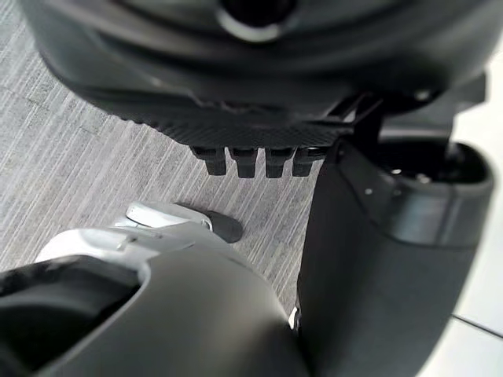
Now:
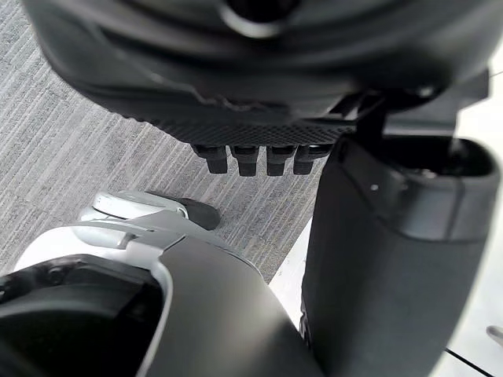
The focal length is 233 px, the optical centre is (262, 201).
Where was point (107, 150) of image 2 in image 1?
[135, 175]
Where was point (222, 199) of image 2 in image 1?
[244, 210]
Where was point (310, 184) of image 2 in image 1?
hidden
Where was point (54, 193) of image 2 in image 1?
[92, 220]
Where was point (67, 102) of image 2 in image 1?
[98, 136]
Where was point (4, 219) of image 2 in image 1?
hidden
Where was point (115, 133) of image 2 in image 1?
[141, 159]
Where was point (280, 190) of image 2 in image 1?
[302, 195]
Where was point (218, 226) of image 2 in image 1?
[242, 237]
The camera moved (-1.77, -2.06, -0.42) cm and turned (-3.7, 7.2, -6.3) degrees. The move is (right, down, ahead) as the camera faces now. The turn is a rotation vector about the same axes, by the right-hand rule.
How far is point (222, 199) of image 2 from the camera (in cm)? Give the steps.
Same point in image 1: (244, 210)
Lens distortion: small
Corrected for the turn = (244, 210) rotated by (3.7, -7.2, 6.3) degrees = (214, 191)
Parallax in x = 214 - 222 = -8 px, too small to triangulate
Depth by eye ≈ 58.7 cm
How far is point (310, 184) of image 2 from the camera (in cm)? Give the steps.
Same point in image 1: hidden, so can't triangulate
Depth by eye ≈ 63.8 cm
